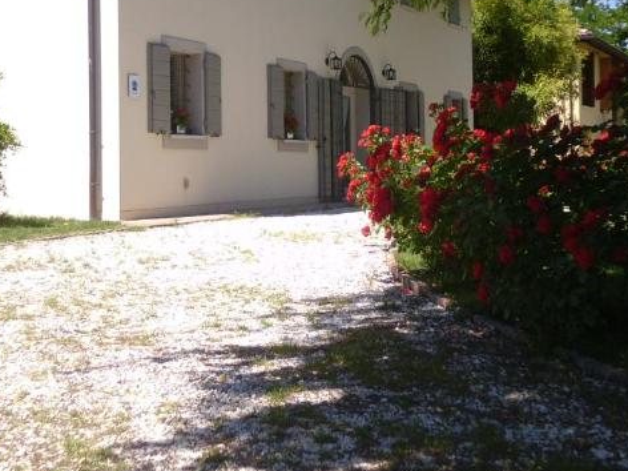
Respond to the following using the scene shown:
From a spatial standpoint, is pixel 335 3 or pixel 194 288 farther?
pixel 335 3

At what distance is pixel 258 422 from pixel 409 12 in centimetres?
1744

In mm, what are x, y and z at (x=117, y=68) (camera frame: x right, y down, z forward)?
(-2311, -1964, 12057)

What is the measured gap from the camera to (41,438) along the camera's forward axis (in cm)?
428

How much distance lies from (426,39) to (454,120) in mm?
15665

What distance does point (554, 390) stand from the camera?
15.9 ft

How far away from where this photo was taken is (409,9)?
68.5ft

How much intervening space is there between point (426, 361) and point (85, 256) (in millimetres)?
4465

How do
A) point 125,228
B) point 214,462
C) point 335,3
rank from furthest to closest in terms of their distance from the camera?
point 335,3
point 125,228
point 214,462

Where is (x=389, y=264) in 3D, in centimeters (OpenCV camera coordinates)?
(61, 22, 851)

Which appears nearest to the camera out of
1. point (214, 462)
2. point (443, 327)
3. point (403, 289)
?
point (214, 462)

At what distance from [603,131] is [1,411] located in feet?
10.8

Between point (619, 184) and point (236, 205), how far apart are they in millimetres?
9790

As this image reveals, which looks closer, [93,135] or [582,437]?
[582,437]

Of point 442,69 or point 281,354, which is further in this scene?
point 442,69

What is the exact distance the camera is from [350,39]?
715 inches

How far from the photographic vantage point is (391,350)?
5566 millimetres

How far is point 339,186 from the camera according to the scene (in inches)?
702

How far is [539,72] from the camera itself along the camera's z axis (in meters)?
28.2

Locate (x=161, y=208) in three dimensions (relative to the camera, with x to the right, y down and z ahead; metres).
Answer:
(-1.91, -0.35, 13.03)

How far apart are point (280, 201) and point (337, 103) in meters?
2.73

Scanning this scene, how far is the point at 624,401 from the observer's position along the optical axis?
4.67 m

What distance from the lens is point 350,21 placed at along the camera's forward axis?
1820 centimetres
